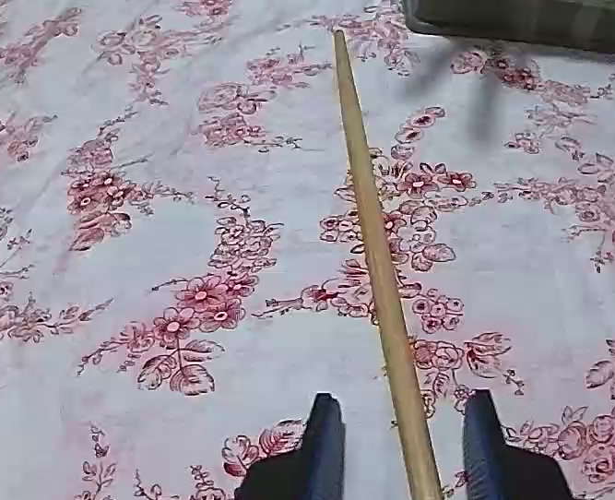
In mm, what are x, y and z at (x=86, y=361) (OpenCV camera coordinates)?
(-60, 29, 144)

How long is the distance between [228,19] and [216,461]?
205 millimetres

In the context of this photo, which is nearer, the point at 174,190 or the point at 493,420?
the point at 493,420

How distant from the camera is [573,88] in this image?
0.725ft

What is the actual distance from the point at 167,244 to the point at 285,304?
42 mm

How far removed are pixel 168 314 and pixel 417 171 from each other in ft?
0.30

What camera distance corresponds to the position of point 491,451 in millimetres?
94

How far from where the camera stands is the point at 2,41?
26.0 cm

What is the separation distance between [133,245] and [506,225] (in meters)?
0.12

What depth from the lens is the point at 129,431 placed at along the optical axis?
0.13m

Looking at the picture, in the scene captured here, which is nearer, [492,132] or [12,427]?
[12,427]

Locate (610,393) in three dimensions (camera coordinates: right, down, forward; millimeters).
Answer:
(79, 38, 131)

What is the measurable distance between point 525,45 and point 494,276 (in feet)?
0.47

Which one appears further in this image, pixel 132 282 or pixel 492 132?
pixel 492 132

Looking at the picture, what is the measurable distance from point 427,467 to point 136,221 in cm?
11.3

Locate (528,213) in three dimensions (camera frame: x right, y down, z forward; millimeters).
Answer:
(70, -12, 173)

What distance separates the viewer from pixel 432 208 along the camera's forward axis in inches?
6.86

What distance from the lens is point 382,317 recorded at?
0.492ft

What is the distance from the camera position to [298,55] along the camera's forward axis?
0.23 m

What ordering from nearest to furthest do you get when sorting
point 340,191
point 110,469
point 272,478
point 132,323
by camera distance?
1. point 272,478
2. point 110,469
3. point 132,323
4. point 340,191

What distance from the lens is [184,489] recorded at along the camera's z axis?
0.12 metres

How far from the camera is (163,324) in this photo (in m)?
0.15

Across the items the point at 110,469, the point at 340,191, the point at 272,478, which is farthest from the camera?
the point at 340,191
